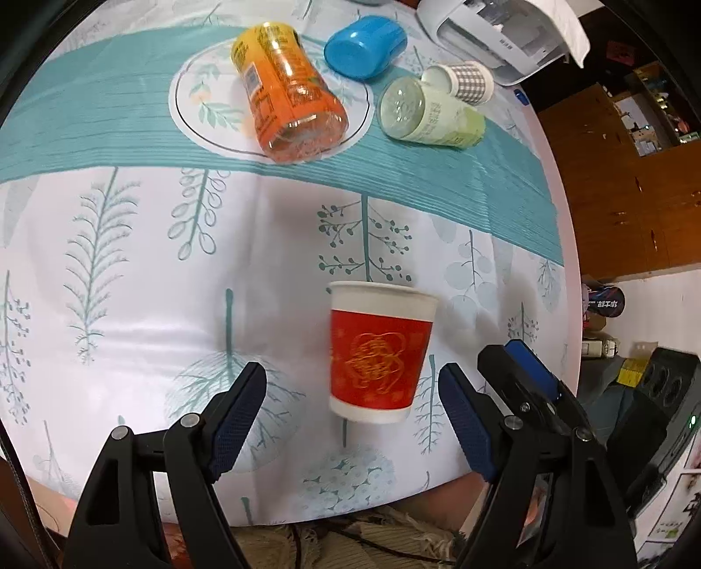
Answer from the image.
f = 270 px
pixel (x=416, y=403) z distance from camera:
0.214 m
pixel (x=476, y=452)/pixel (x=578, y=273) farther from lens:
pixel (x=578, y=273)
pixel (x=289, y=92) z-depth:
0.133 m
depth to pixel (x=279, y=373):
0.172 m
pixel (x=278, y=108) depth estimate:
0.134 m
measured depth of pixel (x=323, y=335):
0.187 m
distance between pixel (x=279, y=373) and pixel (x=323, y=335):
0.041 m
